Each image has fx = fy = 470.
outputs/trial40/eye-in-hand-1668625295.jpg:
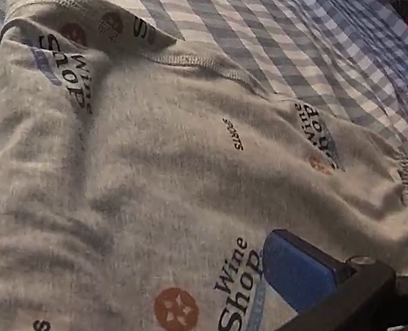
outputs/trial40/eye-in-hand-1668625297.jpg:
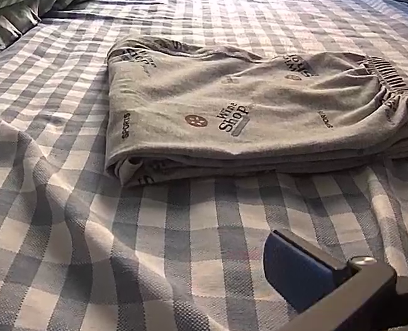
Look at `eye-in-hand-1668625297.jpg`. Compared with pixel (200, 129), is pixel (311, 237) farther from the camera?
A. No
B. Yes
A
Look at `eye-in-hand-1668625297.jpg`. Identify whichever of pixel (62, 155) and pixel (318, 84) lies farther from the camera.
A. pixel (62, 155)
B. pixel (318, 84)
B
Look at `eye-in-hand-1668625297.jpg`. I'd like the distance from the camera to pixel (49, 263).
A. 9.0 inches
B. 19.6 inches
A
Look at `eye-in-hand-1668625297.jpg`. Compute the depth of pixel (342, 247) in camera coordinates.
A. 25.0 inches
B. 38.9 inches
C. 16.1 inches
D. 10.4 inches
D
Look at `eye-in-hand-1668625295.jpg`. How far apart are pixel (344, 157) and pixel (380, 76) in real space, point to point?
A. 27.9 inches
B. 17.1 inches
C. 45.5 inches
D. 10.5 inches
D
